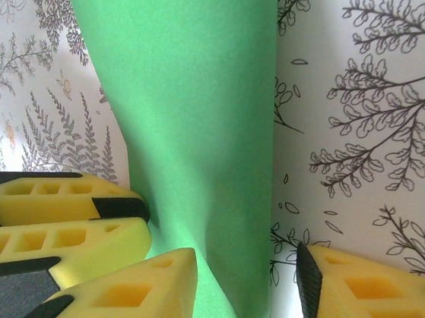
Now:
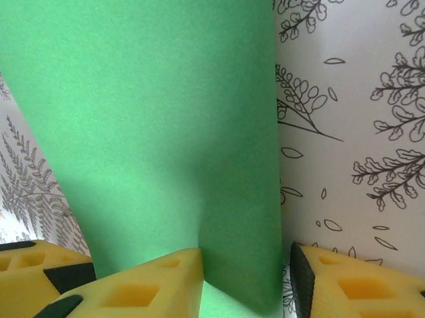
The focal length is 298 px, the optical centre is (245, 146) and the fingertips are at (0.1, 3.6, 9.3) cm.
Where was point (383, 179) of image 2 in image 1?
[334, 169]
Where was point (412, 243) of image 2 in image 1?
[355, 228]
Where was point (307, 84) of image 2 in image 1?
[277, 80]
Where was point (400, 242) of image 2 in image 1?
[345, 227]
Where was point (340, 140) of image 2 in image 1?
[301, 132]
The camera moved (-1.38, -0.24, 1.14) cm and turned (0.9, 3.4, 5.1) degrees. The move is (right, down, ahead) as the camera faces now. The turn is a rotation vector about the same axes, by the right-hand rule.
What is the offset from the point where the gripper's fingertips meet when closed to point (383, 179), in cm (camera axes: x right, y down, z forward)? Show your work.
Match in image 1: (334, 169)
Lens distortion: small
With the camera's turn undone = (334, 169) rotated by (-0.9, -3.4, -5.1) degrees = (317, 166)
Shift in x = 317 - 383 = -66 px
Pixels from centre = 317 - 245 = 72 px
Depth = (focal length * move right - pixels from centre * move ahead) / shift = (298 * (-1.38) - 72 * 1.14) / (-66) = (-411.24 - 82.08) / (-66) = -493.32 / (-66) = 7.5 cm
Right of the camera = (x - centre x) * depth / focal length = (383 - 245) * 7.5 / 298 = 3.5 cm
Down from the camera = (y - centre y) * depth / focal length = (179 - 146) * 7.5 / 298 = 0.8 cm
Offset = (right, down, depth) - fingertips = (3.5, 0.8, 7.5) - (0.1, 3.6, 9.3) = (3.4, -2.8, -1.8) cm
Is that point where the fingertips would close? no
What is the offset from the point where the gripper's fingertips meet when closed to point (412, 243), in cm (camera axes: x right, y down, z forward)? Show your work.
Match in image 1: (355, 228)
Lens distortion: small
With the camera's turn undone = (355, 228) rotated by (-0.9, -3.4, -5.1) degrees = (343, 222)
Shift in x = 343 - 412 = -69 px
Pixels from centre = 343 - 245 = 98 px
Depth = (focal length * move right - pixels from centre * move ahead) / shift = (298 * (-1.38) - 98 * 1.14) / (-69) = (-411.24 - 111.72) / (-69) = -522.96 / (-69) = 7.6 cm
Right of the camera = (x - centre x) * depth / focal length = (412 - 245) * 7.6 / 298 = 4.3 cm
Down from the camera = (y - centre y) * depth / focal length = (243 - 146) * 7.6 / 298 = 2.5 cm
Offset = (right, down, depth) - fingertips = (4.3, 2.5, 7.6) - (0.1, 3.6, 9.3) = (4.2, -1.1, -1.7) cm
Is that point where the fingertips would close? maybe
